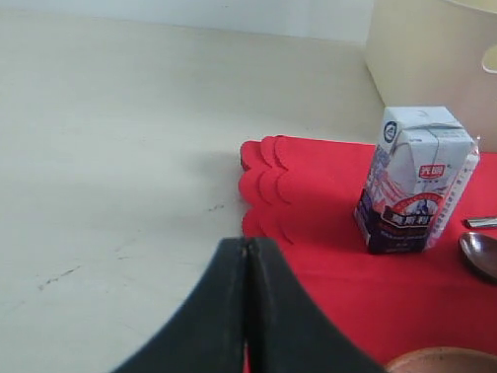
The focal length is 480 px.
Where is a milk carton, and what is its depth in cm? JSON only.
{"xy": [424, 148], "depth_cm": 29.2}
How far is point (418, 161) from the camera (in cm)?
29.6
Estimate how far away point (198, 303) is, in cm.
8.5
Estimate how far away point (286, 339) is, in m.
0.074
